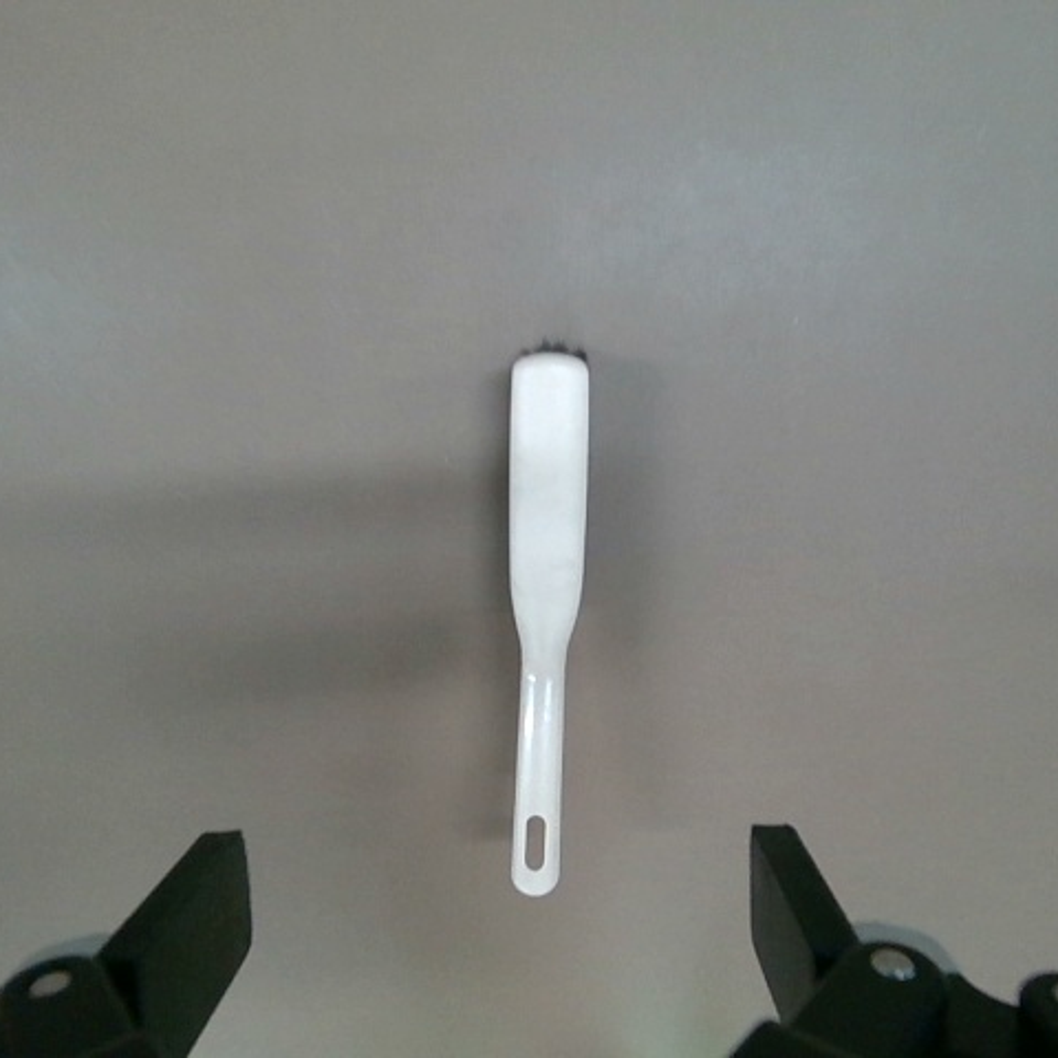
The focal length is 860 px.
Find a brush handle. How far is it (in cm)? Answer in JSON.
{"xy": [543, 684], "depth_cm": 46.1}
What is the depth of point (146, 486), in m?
0.48
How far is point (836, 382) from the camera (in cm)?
46.1
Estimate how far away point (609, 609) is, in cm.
49.7
